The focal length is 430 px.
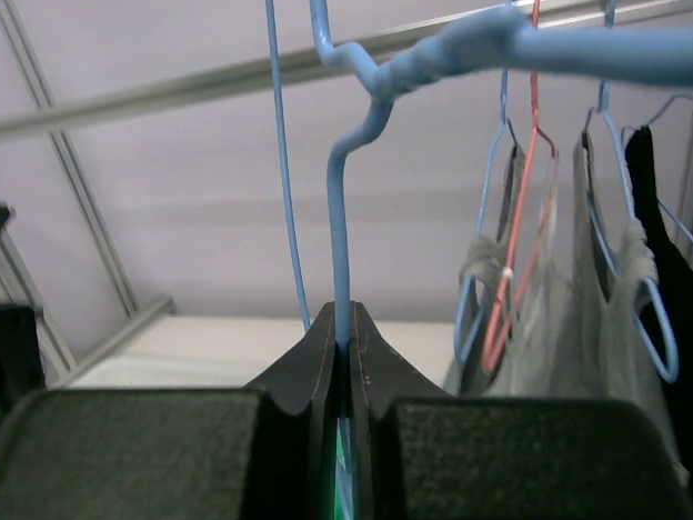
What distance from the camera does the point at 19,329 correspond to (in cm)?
22.8

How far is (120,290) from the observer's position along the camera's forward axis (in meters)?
1.11

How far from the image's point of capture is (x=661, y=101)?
0.61m

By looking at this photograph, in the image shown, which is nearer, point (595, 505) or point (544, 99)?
point (595, 505)

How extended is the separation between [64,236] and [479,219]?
0.90m

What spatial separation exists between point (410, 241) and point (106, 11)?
2.321ft

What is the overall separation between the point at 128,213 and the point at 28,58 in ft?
1.17

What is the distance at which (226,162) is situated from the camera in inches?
34.26

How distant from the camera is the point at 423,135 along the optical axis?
2.400 feet

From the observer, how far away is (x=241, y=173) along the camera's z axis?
0.87m

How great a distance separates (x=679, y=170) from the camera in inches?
25.48

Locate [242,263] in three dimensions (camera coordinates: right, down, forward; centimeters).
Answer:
(-23.6, 0.9, 98.4)

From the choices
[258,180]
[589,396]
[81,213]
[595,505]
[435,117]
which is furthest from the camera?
[81,213]

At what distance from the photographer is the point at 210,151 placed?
0.87 m

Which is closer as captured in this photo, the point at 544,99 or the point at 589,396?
the point at 589,396

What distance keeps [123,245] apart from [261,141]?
50.0cm

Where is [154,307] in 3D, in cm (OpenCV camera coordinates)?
(-47.4, 11.7, 106.6)

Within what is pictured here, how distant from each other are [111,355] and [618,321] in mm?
951

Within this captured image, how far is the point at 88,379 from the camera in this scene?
2.284ft

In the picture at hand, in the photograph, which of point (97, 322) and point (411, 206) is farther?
point (97, 322)

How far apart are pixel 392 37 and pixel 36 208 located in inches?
34.89

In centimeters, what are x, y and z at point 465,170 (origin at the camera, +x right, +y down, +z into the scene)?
(20.5, -15.4, 74.4)

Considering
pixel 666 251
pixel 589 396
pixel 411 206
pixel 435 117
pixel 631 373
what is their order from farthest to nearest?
pixel 411 206
pixel 435 117
pixel 589 396
pixel 666 251
pixel 631 373
